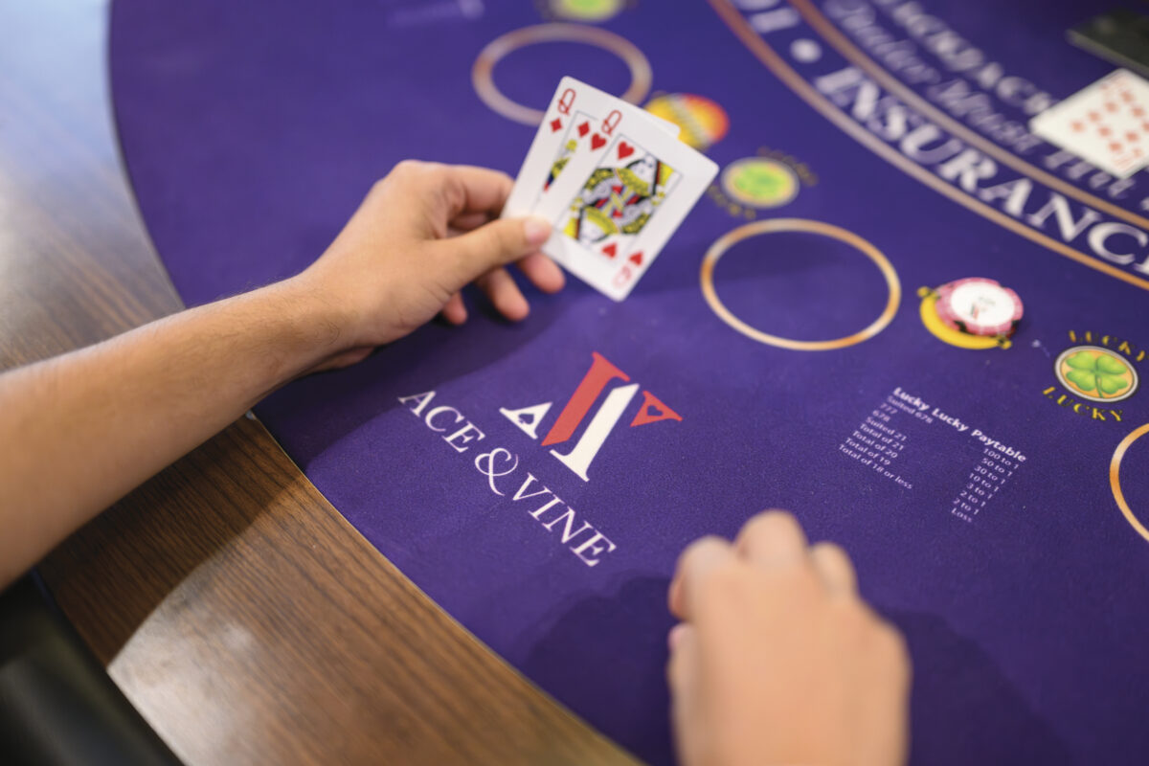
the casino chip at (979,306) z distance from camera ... 20in
